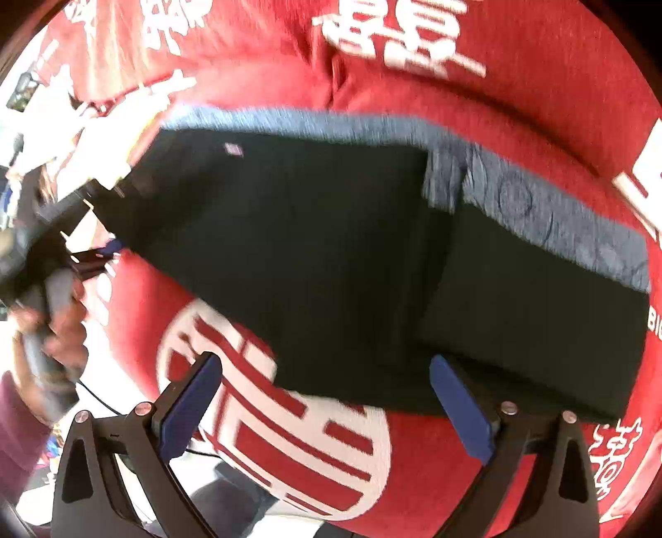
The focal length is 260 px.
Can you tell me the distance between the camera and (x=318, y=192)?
7.28 inches

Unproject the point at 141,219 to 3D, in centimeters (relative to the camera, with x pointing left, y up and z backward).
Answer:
(20.0, 6.7, -21.9)

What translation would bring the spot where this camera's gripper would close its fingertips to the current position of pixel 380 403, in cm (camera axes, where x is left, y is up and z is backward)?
(-3.5, -4.4, -2.3)

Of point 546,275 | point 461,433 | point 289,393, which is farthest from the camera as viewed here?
point 289,393

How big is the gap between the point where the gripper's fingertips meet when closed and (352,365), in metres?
0.04

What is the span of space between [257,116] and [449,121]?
18.6cm

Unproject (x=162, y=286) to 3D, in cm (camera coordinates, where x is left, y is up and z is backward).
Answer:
(17.6, -0.5, -23.5)

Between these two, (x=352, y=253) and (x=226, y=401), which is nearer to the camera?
(x=352, y=253)

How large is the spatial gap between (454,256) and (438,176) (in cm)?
5.7

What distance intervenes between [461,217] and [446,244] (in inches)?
0.91

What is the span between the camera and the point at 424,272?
154 mm

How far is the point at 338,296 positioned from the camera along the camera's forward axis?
0.534ft

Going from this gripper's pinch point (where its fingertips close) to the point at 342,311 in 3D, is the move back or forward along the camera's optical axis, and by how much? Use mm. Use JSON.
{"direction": "forward", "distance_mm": 32}

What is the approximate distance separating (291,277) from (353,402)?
9.7 centimetres

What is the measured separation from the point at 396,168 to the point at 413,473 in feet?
0.75

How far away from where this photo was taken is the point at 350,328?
16.0 cm

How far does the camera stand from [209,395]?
0.305 ft

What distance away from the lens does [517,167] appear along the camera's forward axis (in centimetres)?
14.0

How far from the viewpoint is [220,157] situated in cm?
21.7

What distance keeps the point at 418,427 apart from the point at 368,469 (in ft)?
0.18

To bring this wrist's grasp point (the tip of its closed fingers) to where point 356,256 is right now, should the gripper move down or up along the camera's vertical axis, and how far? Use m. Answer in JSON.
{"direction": "up", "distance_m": 0.053}

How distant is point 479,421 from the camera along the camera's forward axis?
0.06m

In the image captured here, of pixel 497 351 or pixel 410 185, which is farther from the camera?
pixel 410 185

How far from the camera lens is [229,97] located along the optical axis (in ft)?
0.83

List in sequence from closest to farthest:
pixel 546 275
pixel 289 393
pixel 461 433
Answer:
pixel 461 433
pixel 546 275
pixel 289 393

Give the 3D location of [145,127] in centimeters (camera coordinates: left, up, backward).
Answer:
(28.9, 24.5, -27.5)

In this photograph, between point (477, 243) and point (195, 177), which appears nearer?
point (477, 243)
